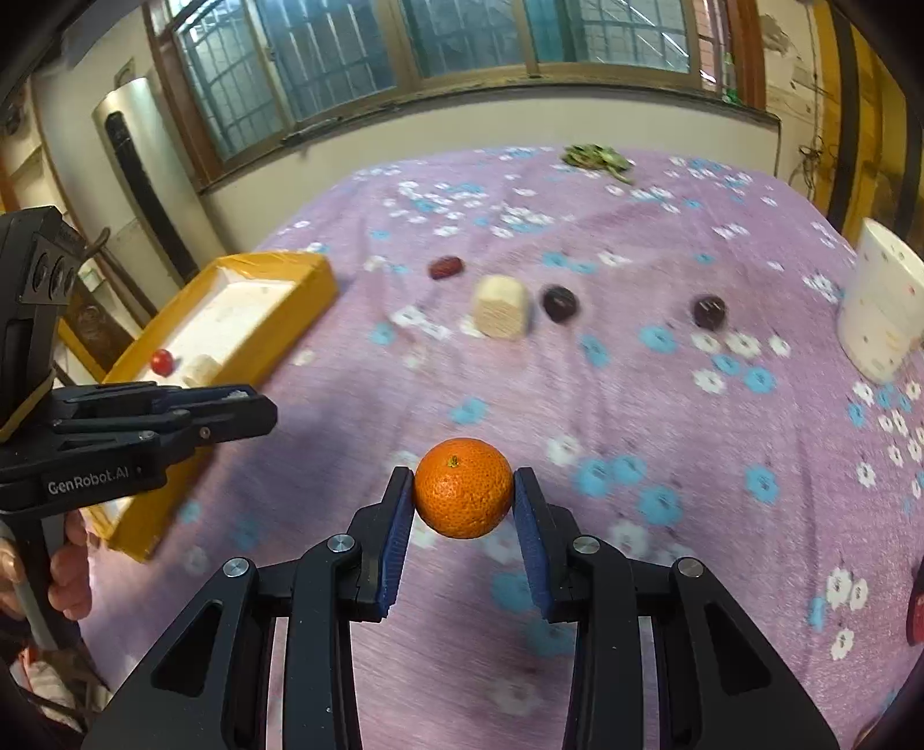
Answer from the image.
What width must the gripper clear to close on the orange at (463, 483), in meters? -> Maybe 0.032 m.
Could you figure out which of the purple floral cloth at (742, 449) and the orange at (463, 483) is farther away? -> Looks like the purple floral cloth.
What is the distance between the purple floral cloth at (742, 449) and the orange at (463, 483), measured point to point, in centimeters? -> Somewhere around 15.6 cm.
